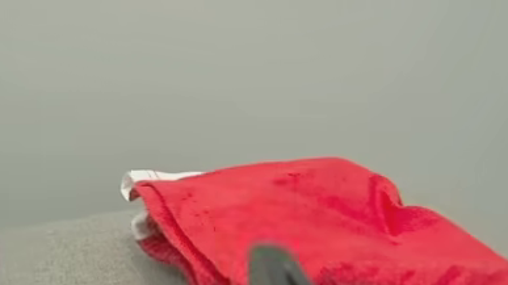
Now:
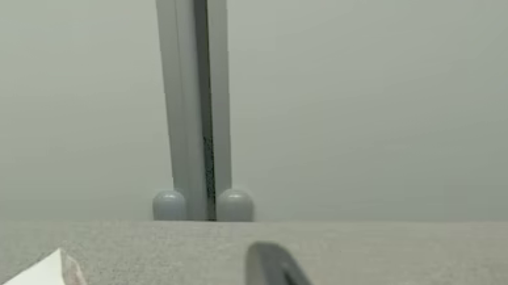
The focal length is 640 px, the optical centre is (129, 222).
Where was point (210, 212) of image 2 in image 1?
out of view
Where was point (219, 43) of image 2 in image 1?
out of view
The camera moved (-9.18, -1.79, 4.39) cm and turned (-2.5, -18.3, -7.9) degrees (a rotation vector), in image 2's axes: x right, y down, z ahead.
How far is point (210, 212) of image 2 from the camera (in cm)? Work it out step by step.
In image 1: out of view, so can't triangulate
Depth by eye ≈ 71.4 cm
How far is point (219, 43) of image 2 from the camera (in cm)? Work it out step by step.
In image 1: out of view, so can't triangulate
Depth by eye ≈ 61.5 cm
